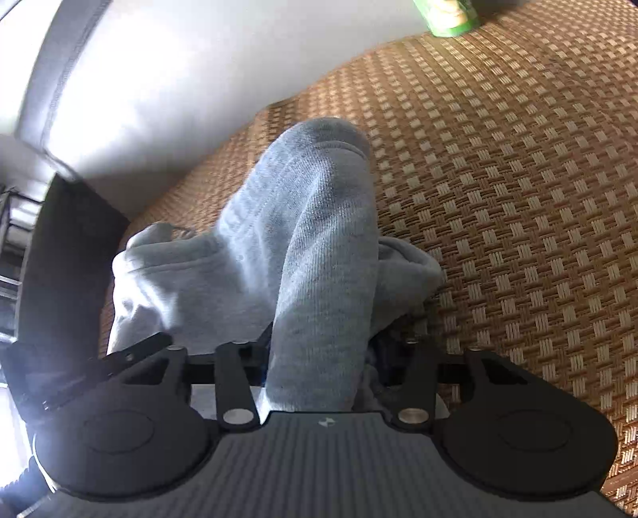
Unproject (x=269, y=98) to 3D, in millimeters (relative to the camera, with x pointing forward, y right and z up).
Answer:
(467, -100, 307)

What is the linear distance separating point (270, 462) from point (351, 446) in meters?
0.016

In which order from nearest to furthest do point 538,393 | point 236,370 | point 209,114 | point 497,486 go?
point 497,486, point 538,393, point 236,370, point 209,114

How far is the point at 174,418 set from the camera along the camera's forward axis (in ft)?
0.172

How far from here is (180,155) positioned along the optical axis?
57.2cm

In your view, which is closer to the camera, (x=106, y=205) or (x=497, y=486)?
(x=497, y=486)

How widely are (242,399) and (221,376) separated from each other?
14mm

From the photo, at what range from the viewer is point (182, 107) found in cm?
45.8

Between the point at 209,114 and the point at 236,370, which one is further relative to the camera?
the point at 209,114

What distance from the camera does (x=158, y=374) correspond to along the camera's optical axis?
78 mm

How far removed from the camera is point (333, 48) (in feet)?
1.247

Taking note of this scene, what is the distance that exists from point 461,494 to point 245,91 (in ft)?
1.864

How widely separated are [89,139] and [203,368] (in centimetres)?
73.3

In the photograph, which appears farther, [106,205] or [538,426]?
[106,205]

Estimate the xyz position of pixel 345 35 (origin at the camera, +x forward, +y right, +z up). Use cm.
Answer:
(35.6, 3.2, 36.3)

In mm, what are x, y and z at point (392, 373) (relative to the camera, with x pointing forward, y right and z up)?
(95, 23, -36)

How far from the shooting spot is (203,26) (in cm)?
31.9

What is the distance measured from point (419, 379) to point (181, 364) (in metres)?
0.069

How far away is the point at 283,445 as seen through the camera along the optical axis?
50 mm

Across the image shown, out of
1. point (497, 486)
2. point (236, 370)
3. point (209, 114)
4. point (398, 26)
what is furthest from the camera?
point (209, 114)

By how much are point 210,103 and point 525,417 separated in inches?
23.40

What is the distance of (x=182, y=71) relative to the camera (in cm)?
38.7

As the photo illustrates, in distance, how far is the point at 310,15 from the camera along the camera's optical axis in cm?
32.0
